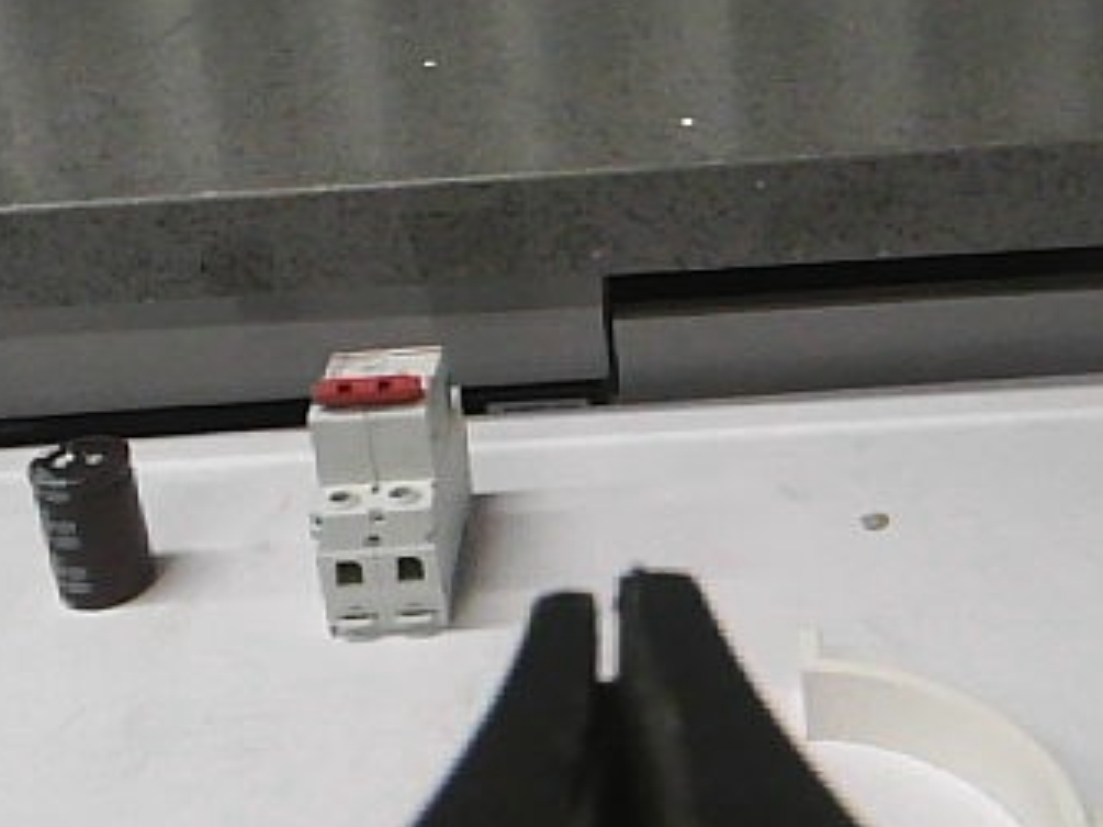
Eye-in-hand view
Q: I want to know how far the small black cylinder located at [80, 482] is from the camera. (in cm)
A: 49.3
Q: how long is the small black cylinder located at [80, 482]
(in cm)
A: 5.2
